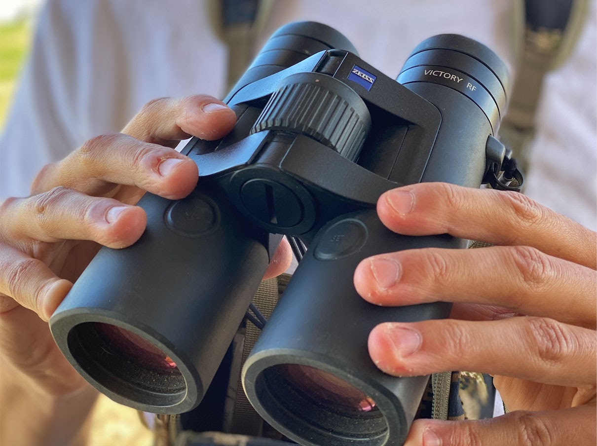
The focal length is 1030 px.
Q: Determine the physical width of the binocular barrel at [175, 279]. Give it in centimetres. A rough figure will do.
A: 5 cm
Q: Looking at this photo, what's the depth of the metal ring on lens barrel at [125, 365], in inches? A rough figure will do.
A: 14 in
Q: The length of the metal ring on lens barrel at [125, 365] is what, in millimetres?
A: 53 mm
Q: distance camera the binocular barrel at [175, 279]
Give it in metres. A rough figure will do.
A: 0.32 m
